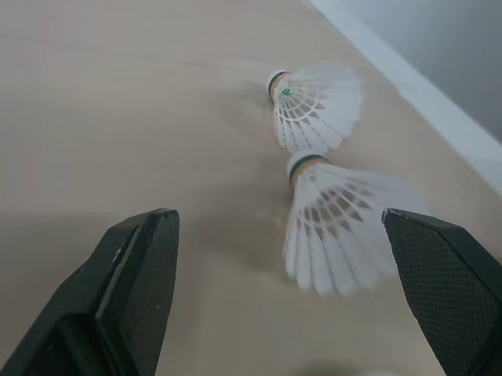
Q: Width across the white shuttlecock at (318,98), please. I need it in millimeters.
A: 64 millimeters
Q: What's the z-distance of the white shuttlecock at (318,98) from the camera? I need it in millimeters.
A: 220 millimeters
